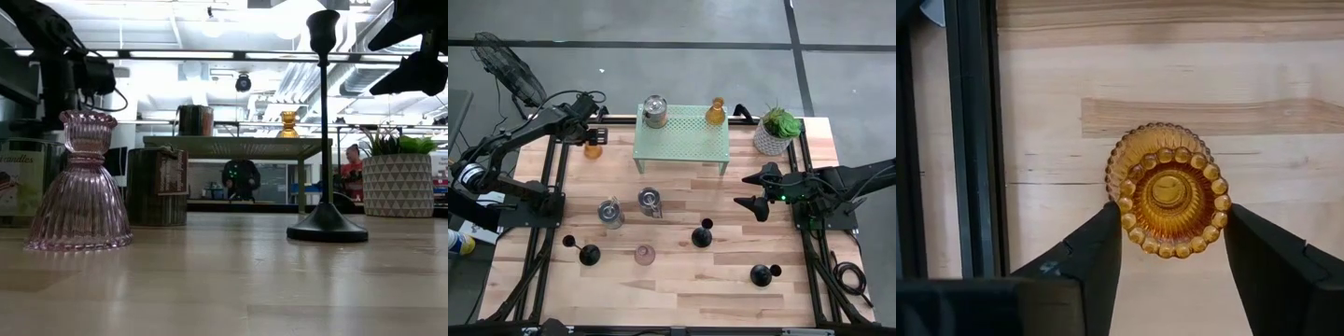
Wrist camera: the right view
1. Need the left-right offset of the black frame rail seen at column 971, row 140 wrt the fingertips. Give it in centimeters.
Left 11.0cm
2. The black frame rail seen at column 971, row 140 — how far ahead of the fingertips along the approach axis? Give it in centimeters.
~7.0cm
